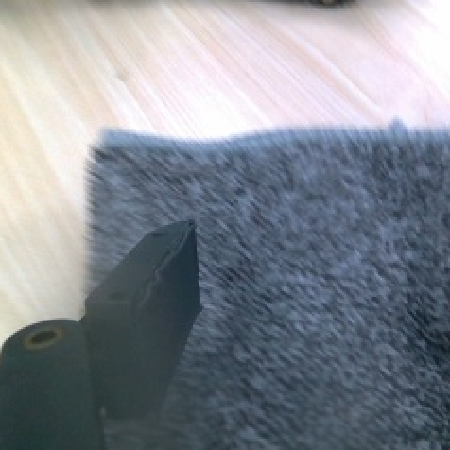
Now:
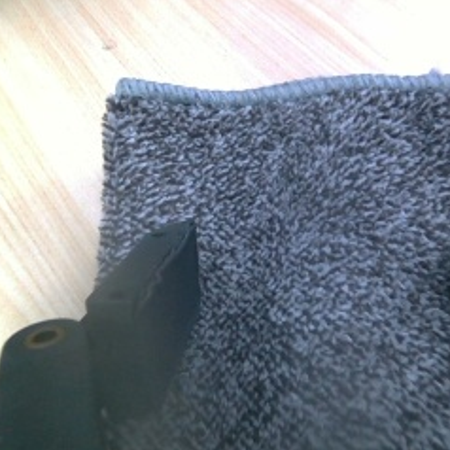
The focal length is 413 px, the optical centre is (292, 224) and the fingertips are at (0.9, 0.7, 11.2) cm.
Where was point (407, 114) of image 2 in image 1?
[366, 165]
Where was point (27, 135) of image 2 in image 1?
[41, 156]
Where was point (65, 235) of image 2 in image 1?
[68, 253]
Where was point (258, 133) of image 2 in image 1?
[232, 181]
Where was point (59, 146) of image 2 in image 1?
[69, 168]
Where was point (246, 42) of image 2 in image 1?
[249, 80]
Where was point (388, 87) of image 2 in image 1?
[349, 142]
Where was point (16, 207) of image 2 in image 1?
[25, 223]
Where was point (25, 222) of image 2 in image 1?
[32, 237]
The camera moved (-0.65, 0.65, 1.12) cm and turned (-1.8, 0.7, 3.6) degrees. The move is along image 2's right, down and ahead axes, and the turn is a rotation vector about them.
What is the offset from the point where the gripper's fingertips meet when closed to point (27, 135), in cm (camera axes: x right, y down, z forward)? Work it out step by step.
In image 1: (41, 156)
Lens distortion: small
Corrected for the turn = (41, 156) rotated by (1.8, -0.7, -3.6) degrees = (28, 158)
Parallax in y = 158 - 135 = 23 px
Pixels from centre = 158 - 224 = -66 px
Depth = (focal length × move down - pixels from centre × move ahead) / parallax = (413 × 0.65 - (-66) × 1.12) / 23 = (268.45 - (-73.92)) / 23 = 342.37 / 23 = 14.9 cm
Right of the camera ≈ -9.7 cm
Down from the camera ≈ -3.3 cm
From the fingertips = (right, down, depth) - fingertips = (-9.7, -3.3, 14.9) - (0.9, 0.7, 11.2) = (-10.6, -4.0, 3.7) cm
Between the fingers? no
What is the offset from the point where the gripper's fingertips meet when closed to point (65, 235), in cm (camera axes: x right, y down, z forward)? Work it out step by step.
In image 1: (68, 253)
Lens distortion: small
Corrected for the turn = (68, 253) rotated by (1.8, -0.7, -3.6) degrees = (64, 254)
Parallax in y = 254 - 235 = 19 px
Pixels from centre = 254 - 224 = 30 px
Depth = (focal length × move down - pixels from centre × move ahead) / parallax = (413 × 0.65 - 30 × 1.12) / 19 = (268.45 - 33.6) / 19 = 234.85 / 19 = 12.4 cm
Right of the camera = (x - centre x) × depth / focal length = (65 - 292) × 12.4 / 413 = -6.8 cm
Down from the camera = (y - centre y) × depth / focal length = (235 - 224) × 12.4 / 413 = 0.3 cm
From the fingertips = (right, down, depth) - fingertips = (-6.8, 0.3, 12.4) - (0.9, 0.7, 11.2) = (-7.7, -0.4, 1.2) cm
Between the fingers? no
